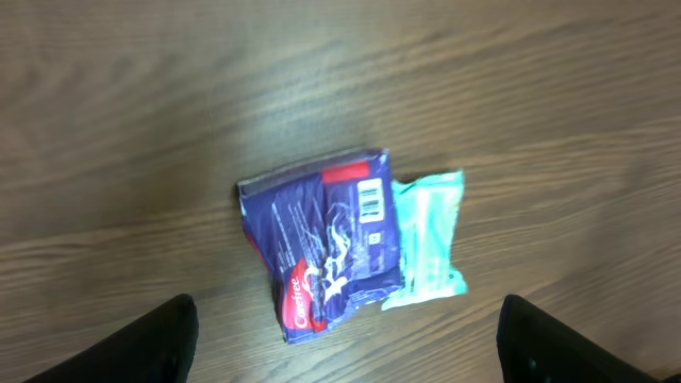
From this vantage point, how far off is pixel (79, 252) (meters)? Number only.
0.270

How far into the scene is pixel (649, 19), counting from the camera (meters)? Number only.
0.375

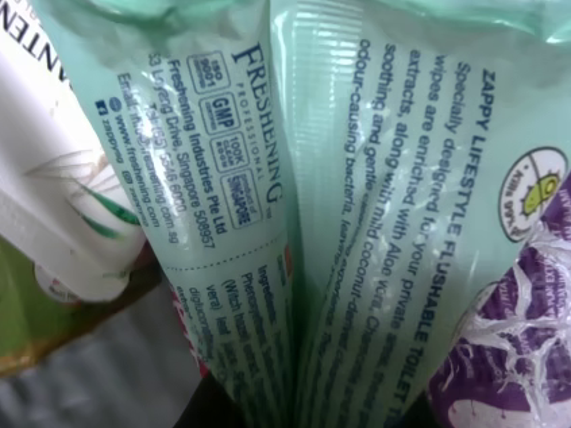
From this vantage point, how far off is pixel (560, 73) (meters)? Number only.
0.071

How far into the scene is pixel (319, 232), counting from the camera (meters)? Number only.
0.080

